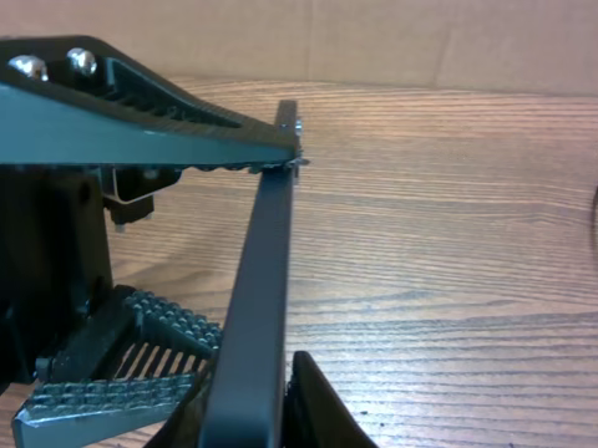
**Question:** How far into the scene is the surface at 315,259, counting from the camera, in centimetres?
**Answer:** 36.6 cm.

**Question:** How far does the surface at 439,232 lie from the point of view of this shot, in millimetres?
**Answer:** 382 mm.

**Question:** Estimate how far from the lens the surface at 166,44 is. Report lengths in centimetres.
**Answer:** 45.5 cm.

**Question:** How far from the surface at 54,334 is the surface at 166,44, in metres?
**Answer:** 0.408 m.

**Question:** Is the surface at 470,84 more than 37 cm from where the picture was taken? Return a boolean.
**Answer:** True

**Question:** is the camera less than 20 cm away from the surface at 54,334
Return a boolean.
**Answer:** True

